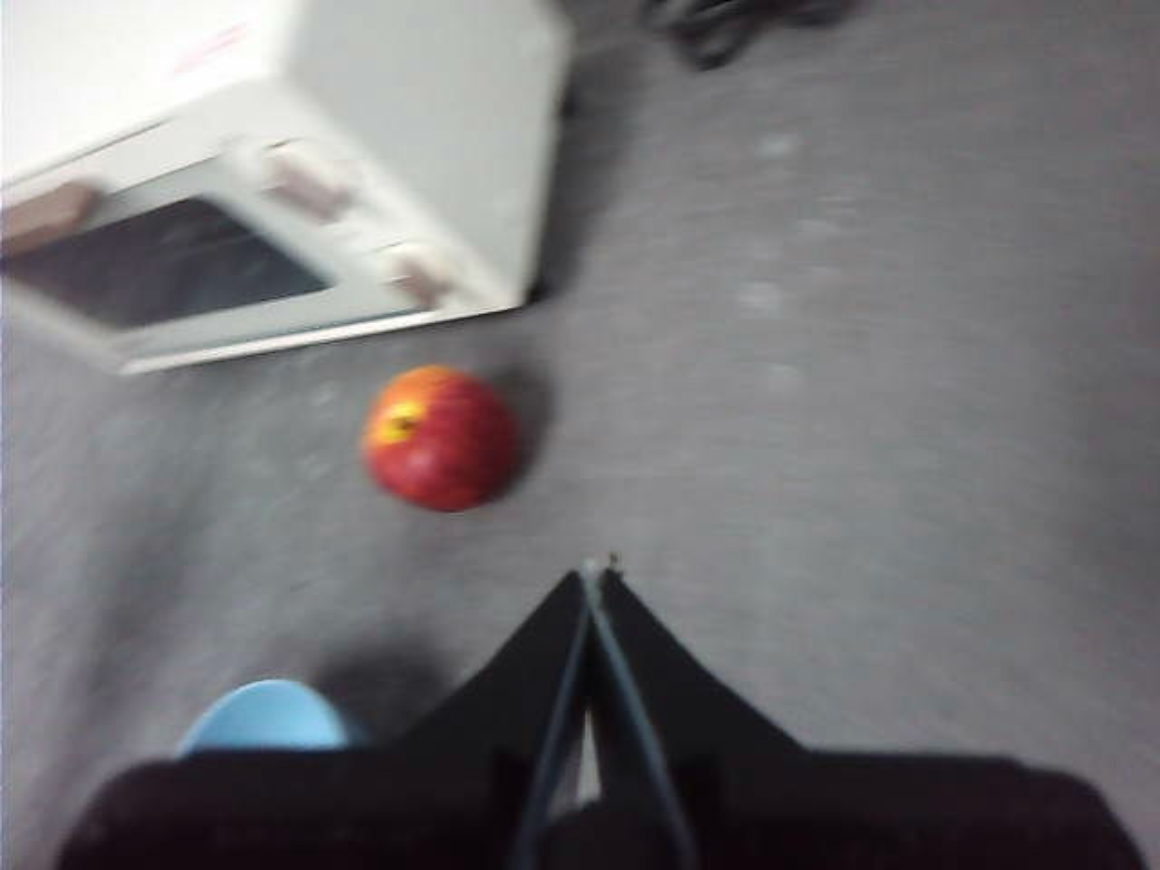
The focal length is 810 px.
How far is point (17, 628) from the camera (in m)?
0.604
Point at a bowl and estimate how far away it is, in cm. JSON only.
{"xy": [263, 716], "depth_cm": 40.7}
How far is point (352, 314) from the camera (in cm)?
49.2
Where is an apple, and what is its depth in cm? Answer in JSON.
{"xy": [441, 439], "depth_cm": 39.0}
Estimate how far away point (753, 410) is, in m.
0.391
